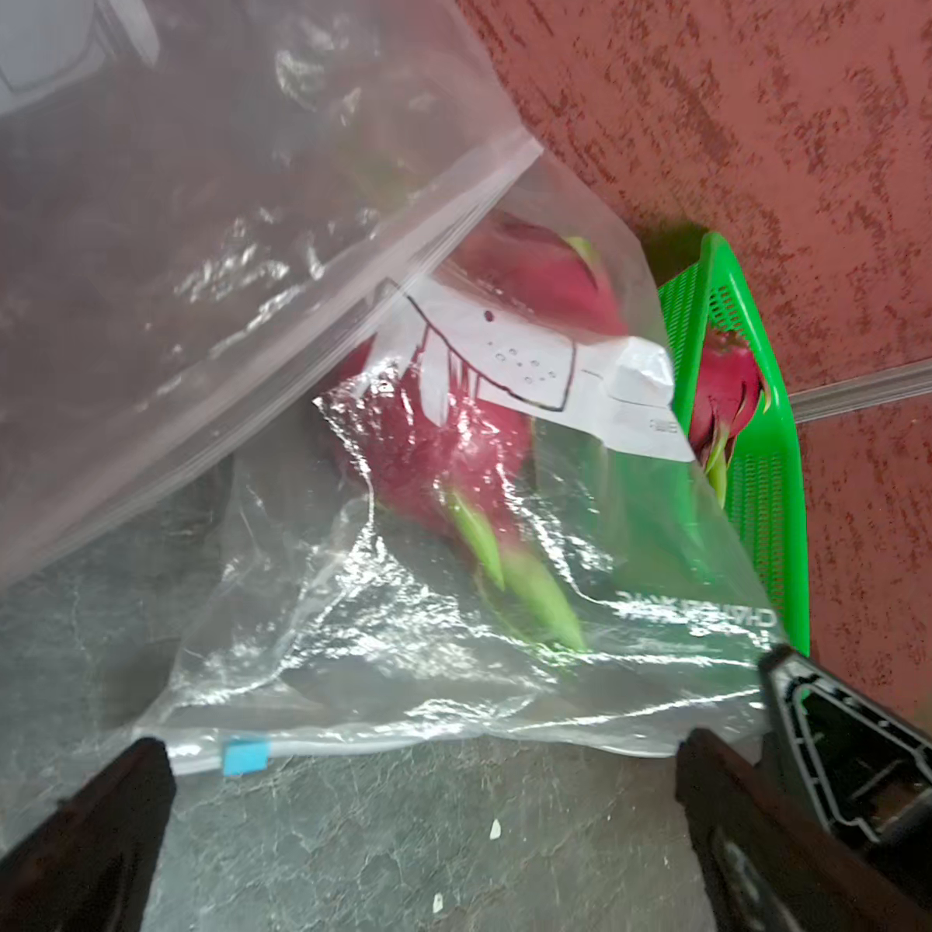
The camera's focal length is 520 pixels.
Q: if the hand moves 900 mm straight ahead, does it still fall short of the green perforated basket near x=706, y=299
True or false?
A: False.
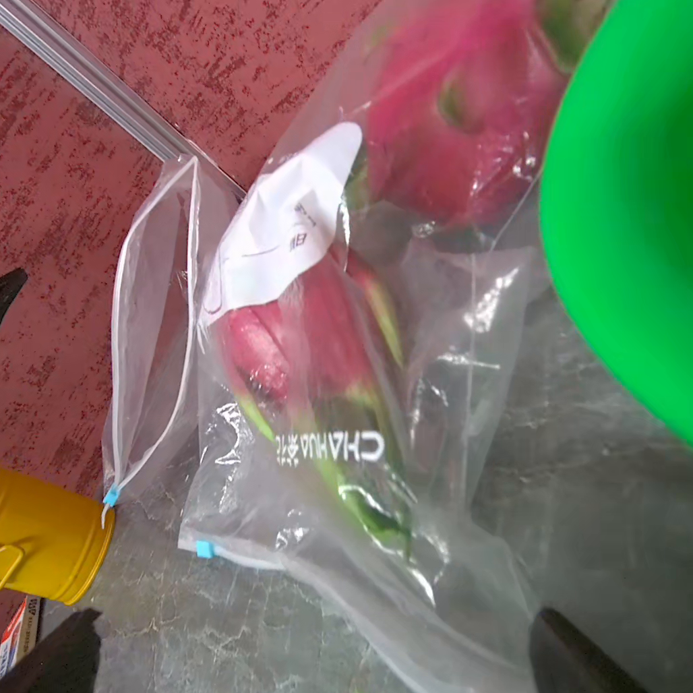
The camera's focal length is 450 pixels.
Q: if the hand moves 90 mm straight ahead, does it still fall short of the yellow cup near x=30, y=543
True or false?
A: True.
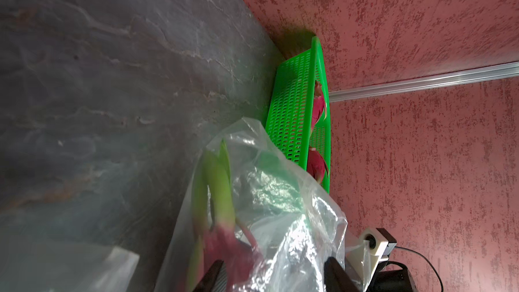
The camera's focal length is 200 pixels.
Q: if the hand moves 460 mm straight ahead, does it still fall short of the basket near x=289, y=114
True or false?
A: False.
